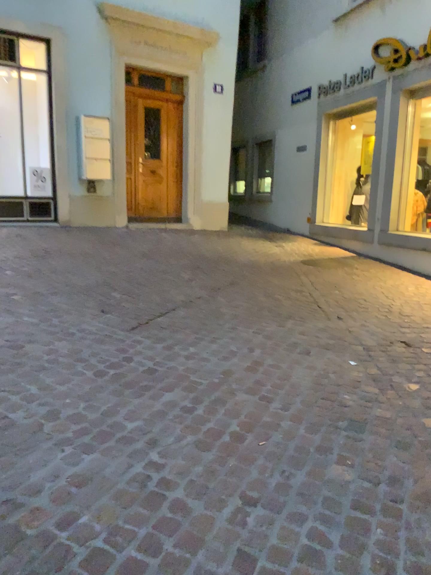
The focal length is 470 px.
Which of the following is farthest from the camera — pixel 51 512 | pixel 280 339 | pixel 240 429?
pixel 280 339

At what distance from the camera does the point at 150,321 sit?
366 centimetres

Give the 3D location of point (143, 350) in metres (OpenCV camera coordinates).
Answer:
(-0.47, 0.45, 3.12)

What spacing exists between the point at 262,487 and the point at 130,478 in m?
0.53

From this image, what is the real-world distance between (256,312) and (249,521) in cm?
250

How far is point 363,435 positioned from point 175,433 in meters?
0.93

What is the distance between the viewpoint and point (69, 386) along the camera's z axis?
2.55m

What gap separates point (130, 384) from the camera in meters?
2.65

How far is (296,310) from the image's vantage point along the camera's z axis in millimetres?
4305

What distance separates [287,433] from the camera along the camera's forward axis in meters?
2.31

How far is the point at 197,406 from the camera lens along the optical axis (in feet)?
8.18

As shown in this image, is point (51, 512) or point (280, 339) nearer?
point (51, 512)

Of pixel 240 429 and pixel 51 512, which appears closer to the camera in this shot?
pixel 51 512

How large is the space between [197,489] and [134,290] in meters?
2.74

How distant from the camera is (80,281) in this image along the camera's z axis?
4.49m

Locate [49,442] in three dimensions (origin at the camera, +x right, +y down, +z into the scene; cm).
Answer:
(-71, 70, 205)

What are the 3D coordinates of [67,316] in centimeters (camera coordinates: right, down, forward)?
(-110, 27, 356)

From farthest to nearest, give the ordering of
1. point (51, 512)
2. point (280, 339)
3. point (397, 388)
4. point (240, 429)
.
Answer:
point (280, 339) > point (397, 388) > point (240, 429) > point (51, 512)

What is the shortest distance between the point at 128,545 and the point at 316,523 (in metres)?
0.68

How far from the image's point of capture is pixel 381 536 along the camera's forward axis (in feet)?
5.58

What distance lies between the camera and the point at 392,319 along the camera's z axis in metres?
4.20

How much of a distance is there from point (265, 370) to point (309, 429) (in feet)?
2.24
